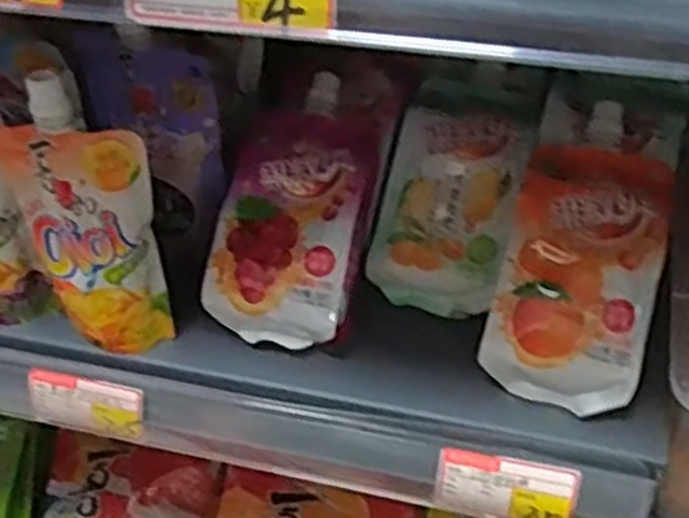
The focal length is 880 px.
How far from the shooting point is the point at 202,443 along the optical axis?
0.516 m

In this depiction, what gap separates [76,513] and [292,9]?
25.58 inches

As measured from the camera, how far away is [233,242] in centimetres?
50.3

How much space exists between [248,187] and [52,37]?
0.465 ft

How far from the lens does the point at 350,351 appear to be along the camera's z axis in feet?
1.654

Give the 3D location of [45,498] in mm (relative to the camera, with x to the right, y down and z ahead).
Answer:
(-287, 231, 837)

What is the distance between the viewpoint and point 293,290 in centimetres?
48.4

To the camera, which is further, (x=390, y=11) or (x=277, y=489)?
(x=277, y=489)

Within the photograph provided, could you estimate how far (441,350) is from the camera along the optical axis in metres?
0.495

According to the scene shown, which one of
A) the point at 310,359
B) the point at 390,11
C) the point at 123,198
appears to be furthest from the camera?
the point at 310,359

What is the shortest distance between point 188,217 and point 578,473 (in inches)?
10.67

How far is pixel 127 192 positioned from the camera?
0.444 meters

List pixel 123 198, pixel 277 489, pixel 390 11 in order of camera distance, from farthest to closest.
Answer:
pixel 277 489 > pixel 123 198 > pixel 390 11

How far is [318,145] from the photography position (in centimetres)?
52.1

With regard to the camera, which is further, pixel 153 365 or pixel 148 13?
pixel 153 365

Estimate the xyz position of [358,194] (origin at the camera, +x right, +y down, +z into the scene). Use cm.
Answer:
(0.8, -3.6, 49.5)

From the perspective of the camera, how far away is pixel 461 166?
1.692 feet

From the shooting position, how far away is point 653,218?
0.468 metres

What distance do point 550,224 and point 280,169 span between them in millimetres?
156

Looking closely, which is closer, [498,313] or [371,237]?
[498,313]

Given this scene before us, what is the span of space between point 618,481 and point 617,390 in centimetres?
4.9

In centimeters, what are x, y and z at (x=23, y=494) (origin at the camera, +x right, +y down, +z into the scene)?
(-30.7, 22.6, 83.2)

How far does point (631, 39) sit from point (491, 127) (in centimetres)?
25.1
